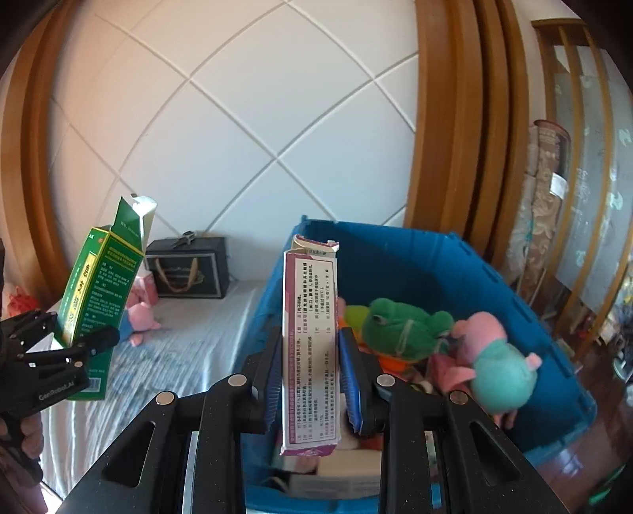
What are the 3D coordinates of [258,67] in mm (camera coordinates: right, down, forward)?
(-164, -588, 539)

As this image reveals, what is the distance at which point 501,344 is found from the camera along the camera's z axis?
0.877 feet

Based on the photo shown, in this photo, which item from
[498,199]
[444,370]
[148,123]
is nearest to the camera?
[444,370]

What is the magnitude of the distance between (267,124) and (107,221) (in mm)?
663

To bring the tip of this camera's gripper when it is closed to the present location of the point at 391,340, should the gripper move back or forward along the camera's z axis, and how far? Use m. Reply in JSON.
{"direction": "forward", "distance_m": 0.211}

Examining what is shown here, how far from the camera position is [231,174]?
0.684 metres

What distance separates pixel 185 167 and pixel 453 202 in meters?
0.878

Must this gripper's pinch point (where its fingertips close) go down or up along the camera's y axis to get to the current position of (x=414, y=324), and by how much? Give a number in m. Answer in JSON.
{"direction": "down", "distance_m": 0.052}

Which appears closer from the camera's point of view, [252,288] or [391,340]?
[391,340]

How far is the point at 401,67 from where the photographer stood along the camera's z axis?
1.917 feet

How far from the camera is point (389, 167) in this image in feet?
2.479

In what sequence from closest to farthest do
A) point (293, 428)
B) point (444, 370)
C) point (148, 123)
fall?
1. point (293, 428)
2. point (444, 370)
3. point (148, 123)

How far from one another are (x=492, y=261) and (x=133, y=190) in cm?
138.5

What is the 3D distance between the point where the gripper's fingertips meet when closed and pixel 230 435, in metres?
0.081

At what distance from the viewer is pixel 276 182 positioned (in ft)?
2.377

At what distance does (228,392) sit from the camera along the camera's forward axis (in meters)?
0.070

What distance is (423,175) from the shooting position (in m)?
0.695

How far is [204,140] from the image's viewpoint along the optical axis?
0.617 m

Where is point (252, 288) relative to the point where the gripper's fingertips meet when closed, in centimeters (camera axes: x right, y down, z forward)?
(-21.8, 4.6, 71.3)

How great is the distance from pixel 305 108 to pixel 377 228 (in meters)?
0.424

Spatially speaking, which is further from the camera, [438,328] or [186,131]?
[186,131]

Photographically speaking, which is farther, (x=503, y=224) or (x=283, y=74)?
(x=503, y=224)

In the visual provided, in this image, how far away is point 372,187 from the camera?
0.783 metres

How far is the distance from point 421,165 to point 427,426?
78.3 centimetres

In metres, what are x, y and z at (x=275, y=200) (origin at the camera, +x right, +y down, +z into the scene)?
(-0.120, -0.204, 0.751)

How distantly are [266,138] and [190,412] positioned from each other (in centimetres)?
73.6

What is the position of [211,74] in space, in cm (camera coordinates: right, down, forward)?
(-30.5, -56.9, 51.8)
